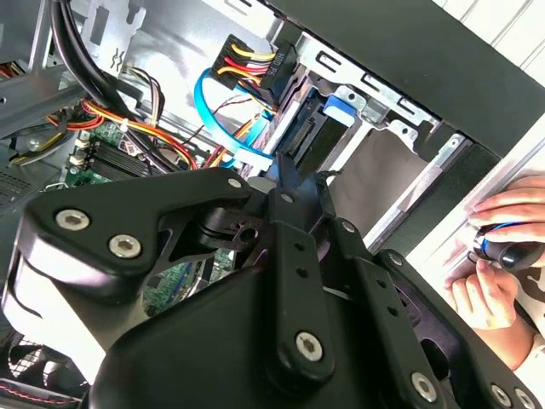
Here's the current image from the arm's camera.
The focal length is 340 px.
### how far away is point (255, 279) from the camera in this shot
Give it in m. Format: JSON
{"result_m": 0.084}

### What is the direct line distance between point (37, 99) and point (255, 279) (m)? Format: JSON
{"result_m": 0.236}

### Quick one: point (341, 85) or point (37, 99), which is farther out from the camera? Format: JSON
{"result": "point (37, 99)"}

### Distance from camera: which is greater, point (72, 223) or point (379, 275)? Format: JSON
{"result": "point (379, 275)"}

